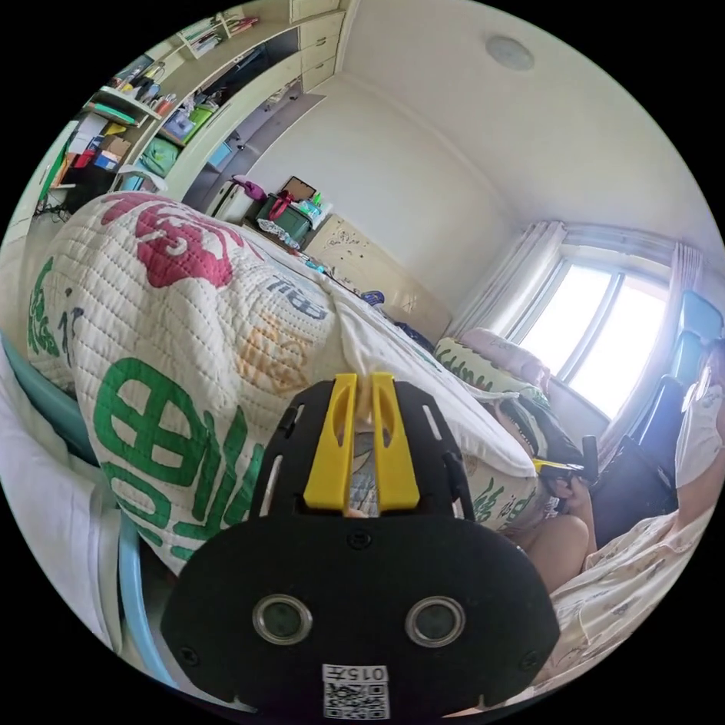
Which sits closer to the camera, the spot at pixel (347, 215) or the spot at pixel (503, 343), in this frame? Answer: the spot at pixel (503, 343)
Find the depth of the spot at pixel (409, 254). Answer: approximately 4.33 meters
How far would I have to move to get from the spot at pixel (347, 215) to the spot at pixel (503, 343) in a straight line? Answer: approximately 3.71 meters
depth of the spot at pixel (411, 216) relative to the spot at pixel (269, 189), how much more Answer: approximately 0.82 meters
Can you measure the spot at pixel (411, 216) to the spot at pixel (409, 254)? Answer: approximately 0.87 meters
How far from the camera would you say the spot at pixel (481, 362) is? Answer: approximately 2.58 meters
